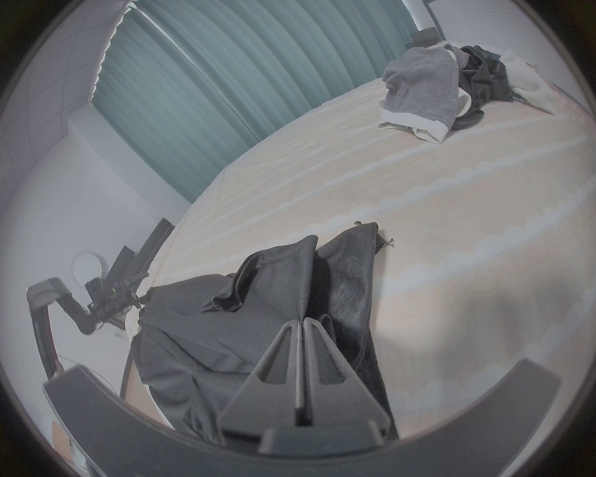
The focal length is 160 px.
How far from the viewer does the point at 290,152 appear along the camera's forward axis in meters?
0.43

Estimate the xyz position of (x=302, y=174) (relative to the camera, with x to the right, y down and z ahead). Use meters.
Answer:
(0.009, -0.119, 0.287)

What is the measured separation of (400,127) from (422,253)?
23.6 cm

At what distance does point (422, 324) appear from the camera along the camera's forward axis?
7.6 cm

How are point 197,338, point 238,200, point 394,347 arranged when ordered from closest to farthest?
point 394,347, point 197,338, point 238,200

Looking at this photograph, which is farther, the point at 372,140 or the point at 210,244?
the point at 210,244

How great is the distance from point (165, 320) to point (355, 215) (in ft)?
1.17

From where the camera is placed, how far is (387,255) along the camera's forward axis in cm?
11.7

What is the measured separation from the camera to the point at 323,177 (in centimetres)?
24.0

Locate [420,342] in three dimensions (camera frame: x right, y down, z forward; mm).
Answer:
(73, 62, 71)

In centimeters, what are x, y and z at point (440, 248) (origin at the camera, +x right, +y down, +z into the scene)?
(10.5, 0.7, 9.3)

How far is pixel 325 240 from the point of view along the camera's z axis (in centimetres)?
16.2

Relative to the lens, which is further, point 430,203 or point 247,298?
point 247,298

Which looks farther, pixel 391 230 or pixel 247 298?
pixel 247 298

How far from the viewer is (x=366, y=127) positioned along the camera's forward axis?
0.906ft

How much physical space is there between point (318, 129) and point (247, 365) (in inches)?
22.21

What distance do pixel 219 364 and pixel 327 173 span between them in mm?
285

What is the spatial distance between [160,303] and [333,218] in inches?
15.68

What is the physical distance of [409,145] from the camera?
17.4cm

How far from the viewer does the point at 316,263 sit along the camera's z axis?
13.6 cm

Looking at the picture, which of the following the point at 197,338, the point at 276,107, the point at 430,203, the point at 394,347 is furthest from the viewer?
the point at 276,107

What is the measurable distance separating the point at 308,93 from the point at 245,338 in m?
1.55

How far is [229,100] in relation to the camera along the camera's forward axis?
1092 millimetres
